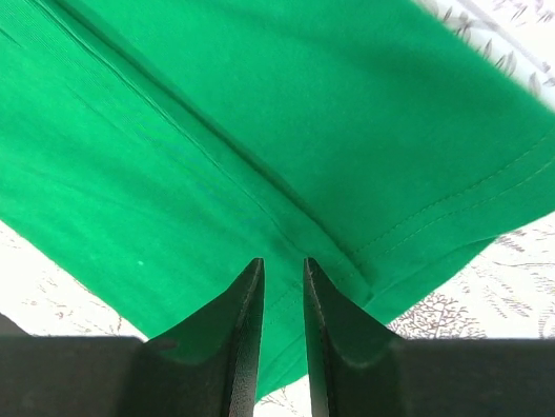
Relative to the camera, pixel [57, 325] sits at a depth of 27 centimetres.
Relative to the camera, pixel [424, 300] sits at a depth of 17 centimetres.
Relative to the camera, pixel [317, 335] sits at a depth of 8 centimetres.
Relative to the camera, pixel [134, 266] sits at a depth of 22 centimetres.
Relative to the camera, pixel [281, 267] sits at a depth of 18 centimetres.
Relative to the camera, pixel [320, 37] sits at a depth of 13 centimetres.
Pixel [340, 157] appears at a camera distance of 15 centimetres.
